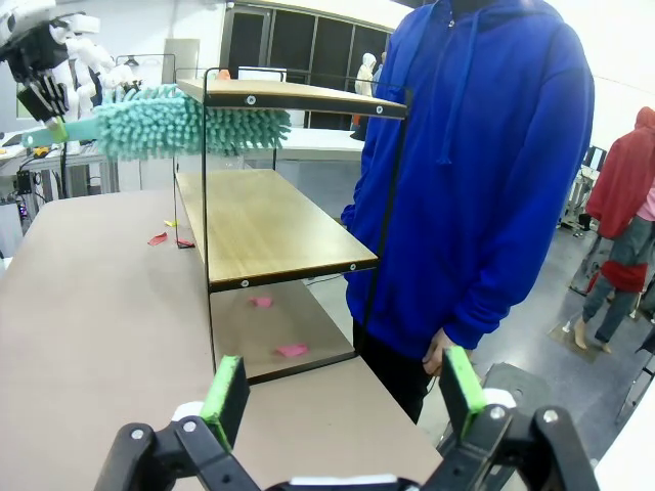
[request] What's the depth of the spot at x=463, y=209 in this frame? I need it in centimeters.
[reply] 50.7 centimeters
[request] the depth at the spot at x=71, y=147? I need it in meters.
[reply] 1.790 meters
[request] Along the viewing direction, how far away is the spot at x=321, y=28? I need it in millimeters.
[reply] 5672 millimeters
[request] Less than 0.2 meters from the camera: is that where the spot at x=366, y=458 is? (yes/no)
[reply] No
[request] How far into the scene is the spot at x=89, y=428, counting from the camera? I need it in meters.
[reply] 0.331 meters
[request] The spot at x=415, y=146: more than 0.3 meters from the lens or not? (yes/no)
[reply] Yes
